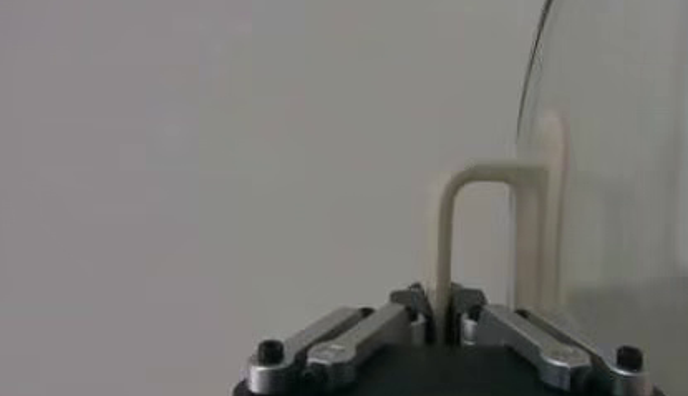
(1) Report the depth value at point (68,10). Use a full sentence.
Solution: Measured from the camera, point (68,10) is 537 millimeters away.
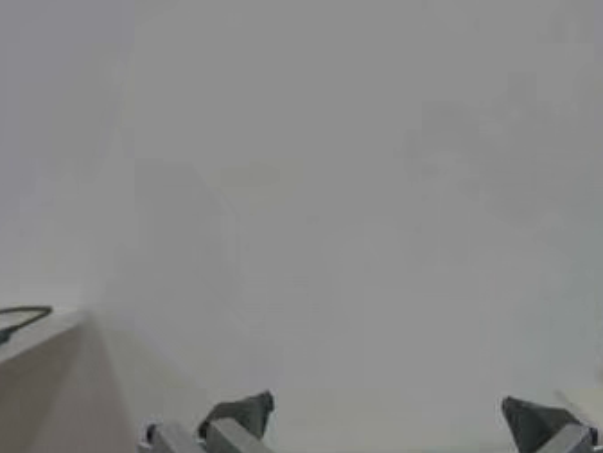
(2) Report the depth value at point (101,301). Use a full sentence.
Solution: Measured from the camera, point (101,301) is 704 millimeters away.
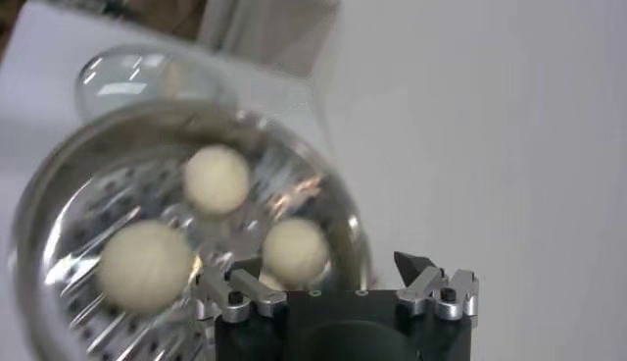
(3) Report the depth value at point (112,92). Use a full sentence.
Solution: Measured from the camera, point (112,92) is 565 millimeters away.
